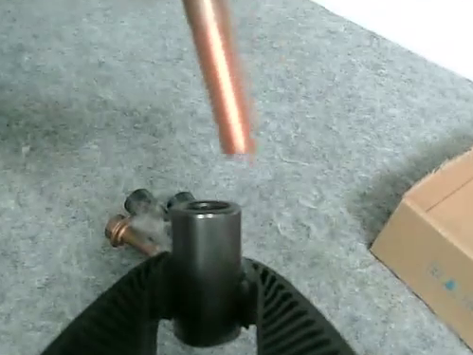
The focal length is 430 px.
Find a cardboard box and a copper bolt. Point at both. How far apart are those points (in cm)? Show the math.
Cardboard box: at (451, 236), depth ≈ 22.1 cm
Copper bolt: at (120, 233), depth ≈ 24.9 cm
Offset across the image ≈ 17.7 cm
Depth offset = 24.9 - 22.1 = 2.8 cm
Total distance = sqrt(offset across the image^2 + depth offset^2) = sqrt(17.7^2 + 2.8^2) = 17.9 cm
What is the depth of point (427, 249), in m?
0.23
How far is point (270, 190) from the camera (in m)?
0.29
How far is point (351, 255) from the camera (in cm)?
26.5
